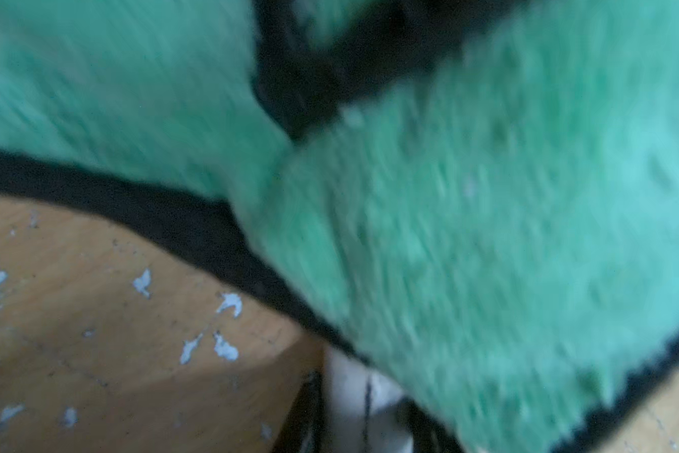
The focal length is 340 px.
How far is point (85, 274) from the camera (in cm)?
9.8
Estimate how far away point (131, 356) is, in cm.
9.5
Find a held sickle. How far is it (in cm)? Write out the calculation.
Pixel: (358, 394)
Opposite edges: (324, 420), (405, 421)
Size in pixels = sqrt((405 - 324)^2 + (421 - 420)^2) = 81 px
Actual size: about 1.8 cm
Depth = focal length * actual size / size in pixels = 340 * 1.8 / 81 = 7.6 cm
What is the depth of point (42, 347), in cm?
9.4
